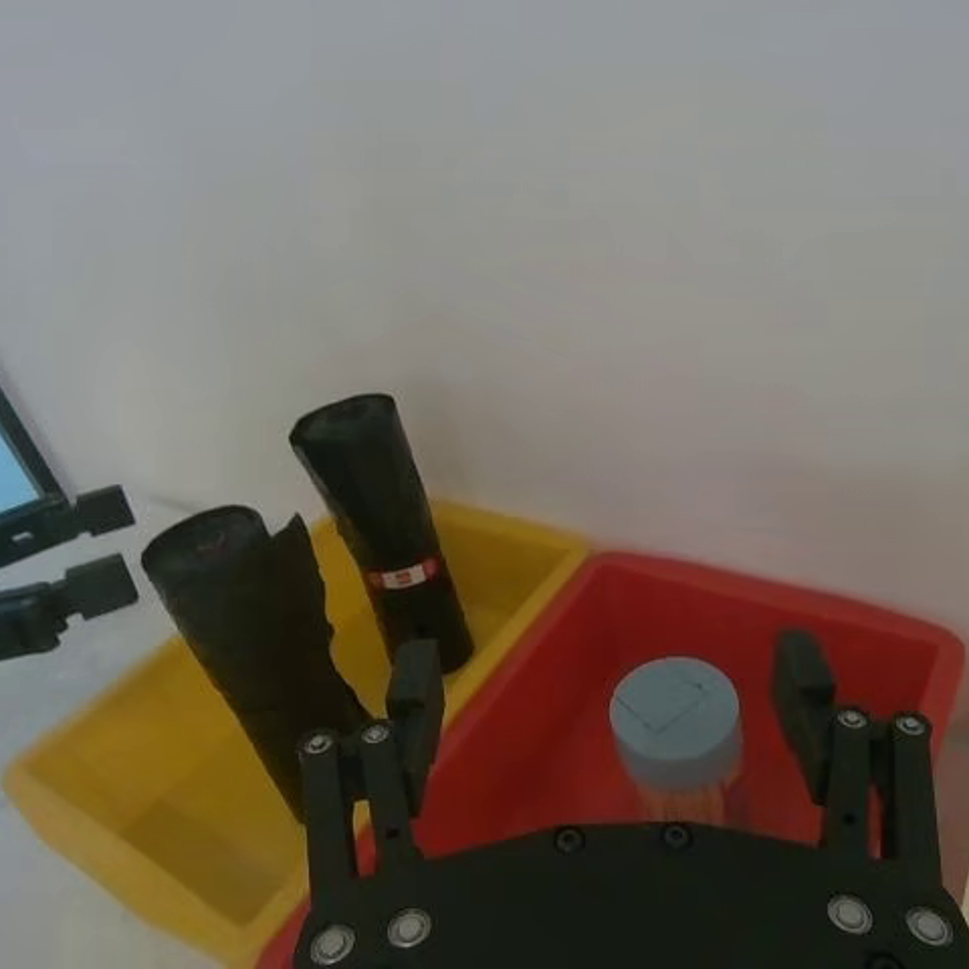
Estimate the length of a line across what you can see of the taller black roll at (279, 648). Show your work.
Actual size ≈ 5.0 cm
Opposite edges: (216, 684), (327, 621)
Apparent size = √((327 − 216)² + (684 − 621)²) = 128 px
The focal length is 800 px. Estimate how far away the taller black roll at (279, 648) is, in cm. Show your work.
Depth = focal length × actual size ÷ apparent size = 800 × 5.0 ÷ 128 = 31.2 cm
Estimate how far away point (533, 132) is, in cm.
31.2
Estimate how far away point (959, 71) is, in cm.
22.8
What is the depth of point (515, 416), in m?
0.413
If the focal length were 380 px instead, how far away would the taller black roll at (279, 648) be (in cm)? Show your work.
Depth = focal length × actual size ÷ apparent size = 380 × 5.0 ÷ 128 = 14.8 cm
